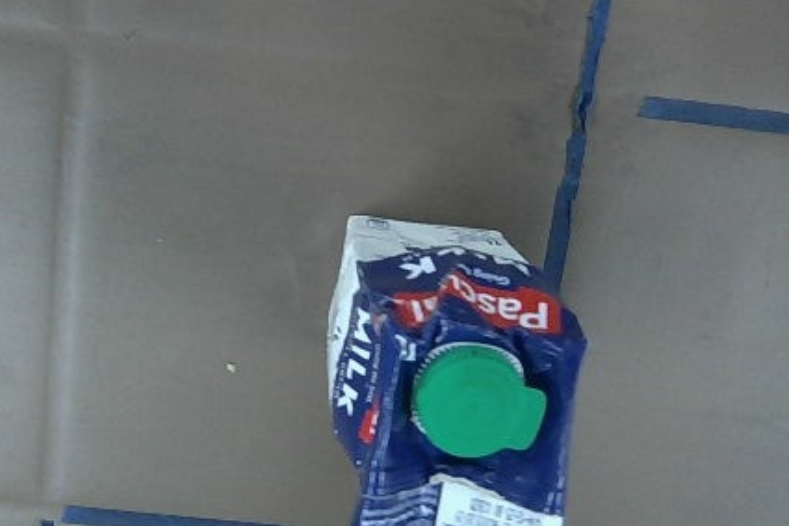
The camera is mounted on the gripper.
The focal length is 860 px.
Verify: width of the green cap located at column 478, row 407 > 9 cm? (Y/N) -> N
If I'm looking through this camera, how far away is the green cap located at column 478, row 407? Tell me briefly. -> 23.8 cm, roughly.
